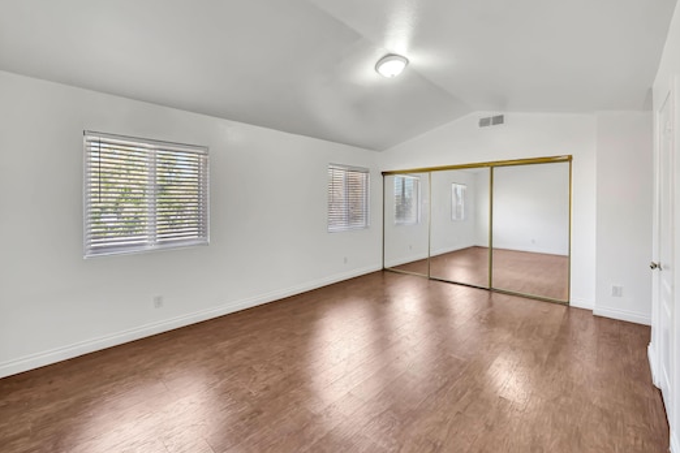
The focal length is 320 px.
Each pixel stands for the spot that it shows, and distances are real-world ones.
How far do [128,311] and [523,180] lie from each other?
509 centimetres

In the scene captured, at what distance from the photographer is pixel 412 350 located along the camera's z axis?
117 inches

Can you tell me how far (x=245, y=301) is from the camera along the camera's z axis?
397 centimetres

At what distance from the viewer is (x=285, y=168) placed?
14.1ft

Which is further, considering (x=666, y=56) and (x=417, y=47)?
(x=417, y=47)

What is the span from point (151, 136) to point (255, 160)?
4.04 feet

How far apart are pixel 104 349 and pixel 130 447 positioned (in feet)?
4.77

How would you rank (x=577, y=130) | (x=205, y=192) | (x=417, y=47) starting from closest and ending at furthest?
(x=417, y=47)
(x=205, y=192)
(x=577, y=130)

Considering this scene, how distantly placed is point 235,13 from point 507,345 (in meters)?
3.59

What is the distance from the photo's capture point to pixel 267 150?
13.3 feet

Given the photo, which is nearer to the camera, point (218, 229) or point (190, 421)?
point (190, 421)

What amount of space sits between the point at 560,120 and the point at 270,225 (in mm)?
4022

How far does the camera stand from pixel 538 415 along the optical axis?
2149mm

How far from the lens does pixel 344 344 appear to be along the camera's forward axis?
10.1ft

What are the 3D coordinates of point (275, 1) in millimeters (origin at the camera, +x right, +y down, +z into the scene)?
(-440, -1516, 2042)

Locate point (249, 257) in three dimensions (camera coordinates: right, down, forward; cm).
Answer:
(-116, 37, 397)

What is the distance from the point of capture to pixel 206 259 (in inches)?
139

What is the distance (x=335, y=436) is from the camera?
1.90 metres

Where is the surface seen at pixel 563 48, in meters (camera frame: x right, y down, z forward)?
(1.63, -1.32, 2.38)

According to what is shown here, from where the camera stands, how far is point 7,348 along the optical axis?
2.35 m

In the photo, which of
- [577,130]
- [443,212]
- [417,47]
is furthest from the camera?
[443,212]

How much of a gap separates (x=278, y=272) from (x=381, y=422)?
263 cm
